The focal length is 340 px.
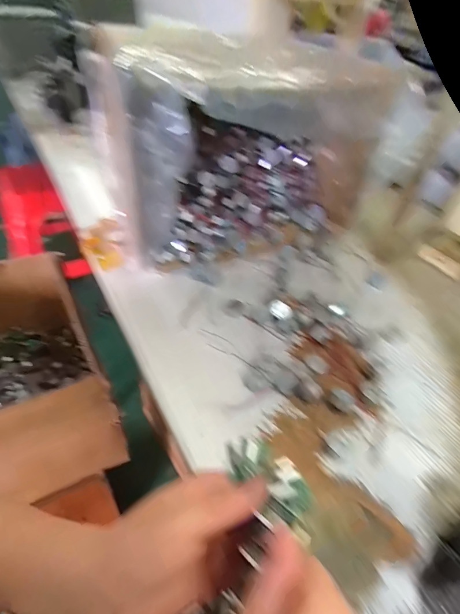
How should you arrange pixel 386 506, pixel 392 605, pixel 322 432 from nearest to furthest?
pixel 392 605 < pixel 386 506 < pixel 322 432

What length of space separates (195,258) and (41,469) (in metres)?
0.43

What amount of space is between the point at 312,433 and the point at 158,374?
18.6cm

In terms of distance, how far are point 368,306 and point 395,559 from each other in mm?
313

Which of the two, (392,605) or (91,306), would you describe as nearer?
(392,605)

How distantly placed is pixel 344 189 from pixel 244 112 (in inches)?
11.70

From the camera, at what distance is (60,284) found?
743mm

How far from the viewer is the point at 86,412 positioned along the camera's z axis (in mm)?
522

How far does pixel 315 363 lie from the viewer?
411 millimetres

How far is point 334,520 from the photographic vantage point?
300mm

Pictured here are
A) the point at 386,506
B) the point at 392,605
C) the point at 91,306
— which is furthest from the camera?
the point at 91,306

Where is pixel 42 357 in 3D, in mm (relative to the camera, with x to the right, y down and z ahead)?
(-425, 113, 772)

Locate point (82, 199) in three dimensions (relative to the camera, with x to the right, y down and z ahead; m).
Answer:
(-0.644, -0.467, 1.484)

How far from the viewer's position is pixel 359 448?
35.1 cm

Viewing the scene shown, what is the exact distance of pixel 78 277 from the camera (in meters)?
1.40

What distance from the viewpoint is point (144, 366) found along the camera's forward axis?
408 millimetres

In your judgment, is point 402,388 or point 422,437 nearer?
point 422,437

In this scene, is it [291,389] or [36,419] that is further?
[36,419]

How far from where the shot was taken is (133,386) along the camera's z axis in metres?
1.18

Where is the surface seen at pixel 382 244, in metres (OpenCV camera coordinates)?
(0.272, -0.111, 0.609)

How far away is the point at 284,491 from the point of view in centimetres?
20.1

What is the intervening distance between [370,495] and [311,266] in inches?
13.25

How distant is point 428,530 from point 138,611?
0.833 feet
